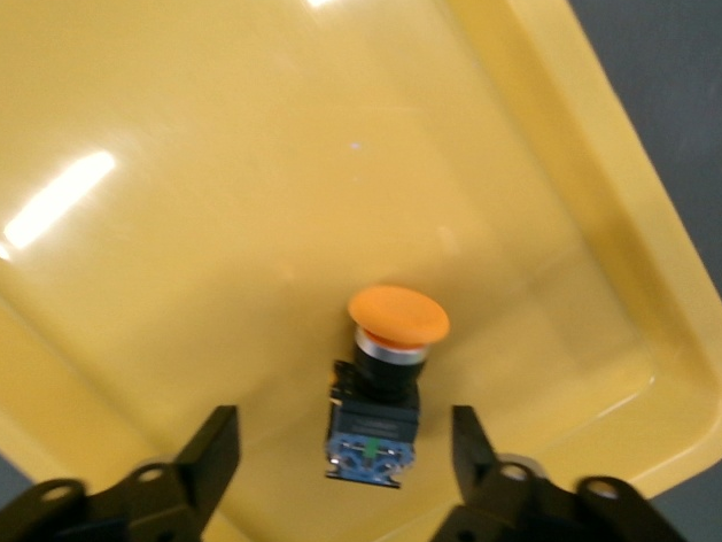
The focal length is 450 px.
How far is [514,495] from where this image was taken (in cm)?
10.1

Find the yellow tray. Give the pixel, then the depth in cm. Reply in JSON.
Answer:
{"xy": [224, 167], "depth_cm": 17.4}

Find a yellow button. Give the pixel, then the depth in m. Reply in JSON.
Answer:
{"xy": [390, 339], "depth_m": 0.159}

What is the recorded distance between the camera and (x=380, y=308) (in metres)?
0.166

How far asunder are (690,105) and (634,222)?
0.053m

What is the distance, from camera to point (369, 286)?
18.9 centimetres

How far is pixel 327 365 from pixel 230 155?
98 mm

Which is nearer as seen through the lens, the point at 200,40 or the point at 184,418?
the point at 200,40

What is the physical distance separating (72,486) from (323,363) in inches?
4.24

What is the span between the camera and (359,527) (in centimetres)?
22.7

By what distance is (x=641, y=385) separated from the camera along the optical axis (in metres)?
0.202

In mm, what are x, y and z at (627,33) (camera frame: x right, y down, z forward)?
(98, -87, 161)

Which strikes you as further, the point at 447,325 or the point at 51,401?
the point at 51,401

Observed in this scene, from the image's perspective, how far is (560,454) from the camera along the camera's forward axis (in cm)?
20.6

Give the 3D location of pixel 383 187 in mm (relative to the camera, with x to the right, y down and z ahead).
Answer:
(9, -33, 176)

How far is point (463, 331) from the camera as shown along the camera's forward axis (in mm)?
194

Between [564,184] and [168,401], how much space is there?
0.196 m

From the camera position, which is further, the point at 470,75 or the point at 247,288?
the point at 247,288

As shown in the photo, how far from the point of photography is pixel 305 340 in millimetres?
196
